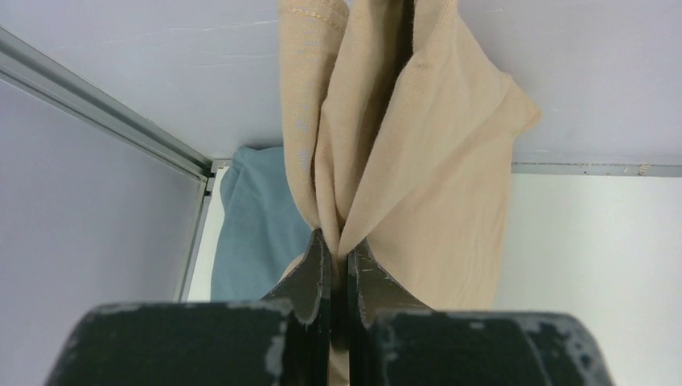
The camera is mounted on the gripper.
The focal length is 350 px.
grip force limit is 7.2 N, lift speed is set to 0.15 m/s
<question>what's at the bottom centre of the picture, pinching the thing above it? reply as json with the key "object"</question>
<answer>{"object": "black gripper"}</answer>
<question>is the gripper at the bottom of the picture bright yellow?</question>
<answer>no, it's black</answer>
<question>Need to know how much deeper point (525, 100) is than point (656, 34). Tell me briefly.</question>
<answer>Close to 6.7 centimetres.</answer>
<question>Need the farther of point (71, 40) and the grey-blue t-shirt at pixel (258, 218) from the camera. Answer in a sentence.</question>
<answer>The grey-blue t-shirt at pixel (258, 218), it's more distant.</answer>
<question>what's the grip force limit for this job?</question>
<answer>the grip force limit is 7.2 N.</answer>
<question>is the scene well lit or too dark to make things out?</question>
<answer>it's well lit, with bright, even light and no trouble seeing things.</answer>
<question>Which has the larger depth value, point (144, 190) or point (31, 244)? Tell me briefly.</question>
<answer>Looks like point (144, 190).</answer>
